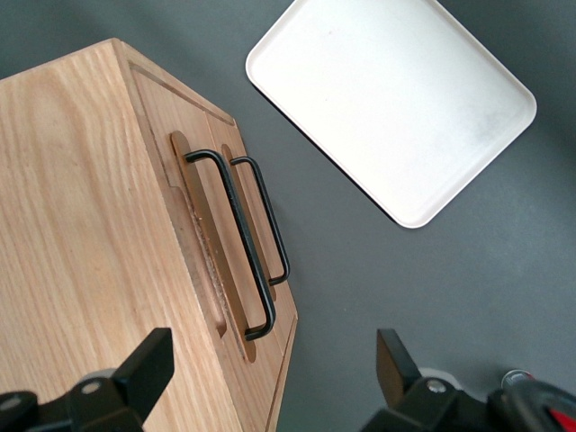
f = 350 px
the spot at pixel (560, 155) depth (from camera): 512 millimetres
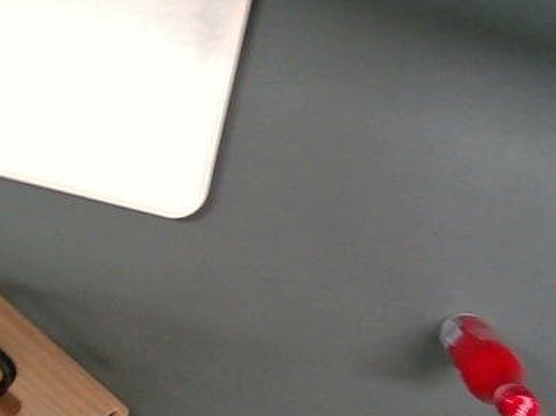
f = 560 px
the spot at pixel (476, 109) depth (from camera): 563 millimetres
